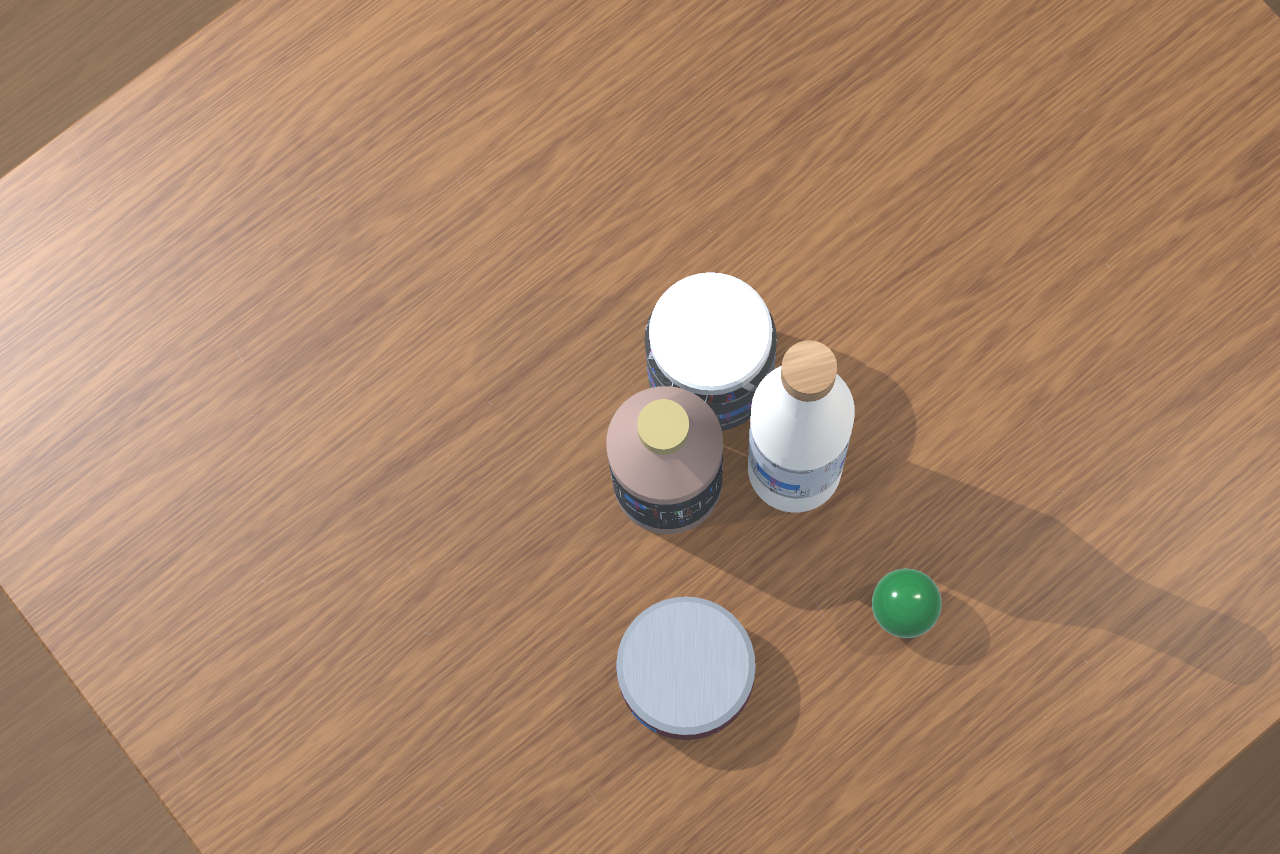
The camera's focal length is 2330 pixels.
> what is distance of the jar seen at (x=712, y=343) to the camera
Measure in metres. Format: JSON
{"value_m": 1.40}
> How far apart, point to point, are pixel (x=635, y=643) and the bottle seen at (x=800, y=430) in metres? Format: JSON
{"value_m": 0.19}
> What's the straight distance from pixel (x=381, y=215) over to the can seen at (x=686, y=668) in metres? Format: JSON
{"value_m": 0.37}
> Compute the depth of the bottle seen at (x=800, y=430) in camera coordinates. Measure in metres. Format: JSON
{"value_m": 1.32}
